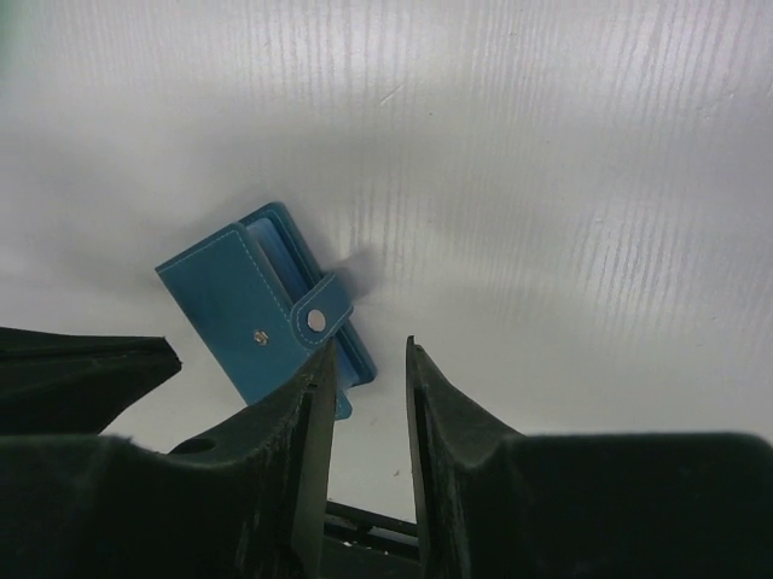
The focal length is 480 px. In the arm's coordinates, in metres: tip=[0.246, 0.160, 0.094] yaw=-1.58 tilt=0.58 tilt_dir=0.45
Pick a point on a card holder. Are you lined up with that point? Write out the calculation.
Card holder: pixel (250, 286)
Spot straight below the gripper: (425, 274)
Offset right in the picture ~ -0.081 m
Offset up in the picture ~ -0.007 m
Picture right, in the arm's axes = (cos(yaw), sin(yaw)) = (cos(-1.58), sin(-1.58)) = (-0.009, -1.000)
Picture up, in the arm's axes = (-sin(yaw), cos(yaw)) = (1.000, -0.009)
Move = offset right * picture right + offset up * picture up = -0.081 * (-0.009, -1.000) + (-0.007) * (1.000, -0.009) = (-0.006, 0.081) m
Goal = tip + move = (0.246, 0.160) + (-0.006, 0.081) = (0.240, 0.241) m
Distance to move = sqrt((-0.006)**2 + 0.081**2) = 0.081 m
Lined up (within 0.02 m)? 0.081 >= 0.02, so no
